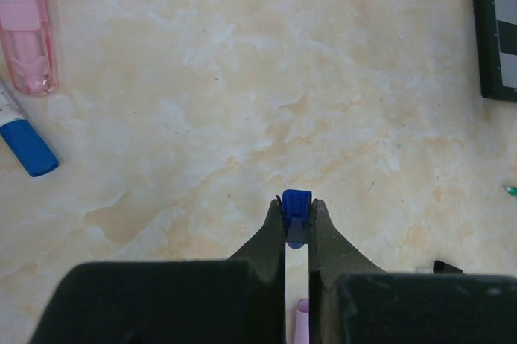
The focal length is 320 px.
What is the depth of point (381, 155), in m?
0.283
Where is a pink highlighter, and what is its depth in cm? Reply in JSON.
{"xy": [18, 1], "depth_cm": 18.6}
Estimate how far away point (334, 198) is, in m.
0.262
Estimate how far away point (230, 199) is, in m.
0.231
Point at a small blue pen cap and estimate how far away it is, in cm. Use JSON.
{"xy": [31, 150], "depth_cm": 18.0}
